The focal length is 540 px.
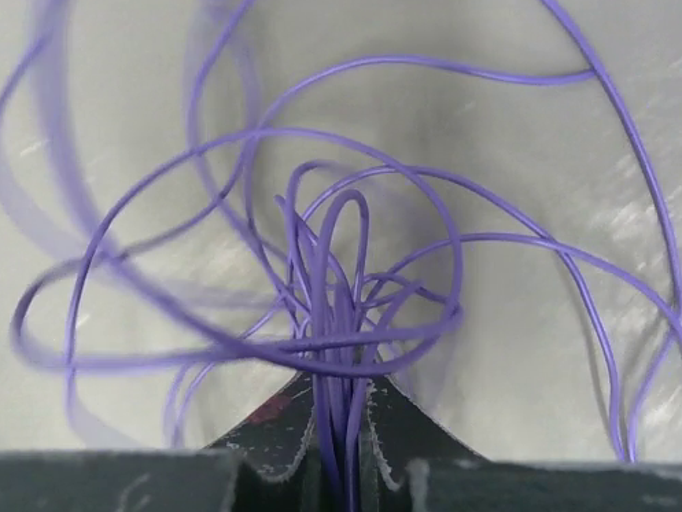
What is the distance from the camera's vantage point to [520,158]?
14.5 centimetres

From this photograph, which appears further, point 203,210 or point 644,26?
point 203,210

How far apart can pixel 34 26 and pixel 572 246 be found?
180mm

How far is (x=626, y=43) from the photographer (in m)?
0.131

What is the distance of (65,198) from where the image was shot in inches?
7.53

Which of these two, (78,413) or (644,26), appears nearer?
(644,26)

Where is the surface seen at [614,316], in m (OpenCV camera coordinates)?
(0.077, 0.017, 0.148)

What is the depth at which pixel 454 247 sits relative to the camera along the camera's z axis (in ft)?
0.503

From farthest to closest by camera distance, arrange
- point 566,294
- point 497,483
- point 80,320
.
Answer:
point 80,320 > point 566,294 > point 497,483

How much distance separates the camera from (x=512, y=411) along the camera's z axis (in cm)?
16.4

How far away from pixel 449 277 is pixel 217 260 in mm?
76

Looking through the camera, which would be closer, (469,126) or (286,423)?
(286,423)

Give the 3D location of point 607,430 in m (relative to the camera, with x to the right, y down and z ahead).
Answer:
(0.080, 0.053, 0.157)

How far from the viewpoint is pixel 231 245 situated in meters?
0.177

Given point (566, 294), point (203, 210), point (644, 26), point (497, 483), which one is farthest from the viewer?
point (203, 210)

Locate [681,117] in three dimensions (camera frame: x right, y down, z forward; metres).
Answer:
(0.085, -0.035, 0.132)

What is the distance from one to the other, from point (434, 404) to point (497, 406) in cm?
2.0

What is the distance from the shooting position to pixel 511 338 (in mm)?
158

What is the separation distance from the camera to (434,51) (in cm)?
14.5

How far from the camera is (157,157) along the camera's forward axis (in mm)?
177

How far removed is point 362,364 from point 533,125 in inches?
3.07

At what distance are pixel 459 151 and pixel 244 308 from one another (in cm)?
8.6

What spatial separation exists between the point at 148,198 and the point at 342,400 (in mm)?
114
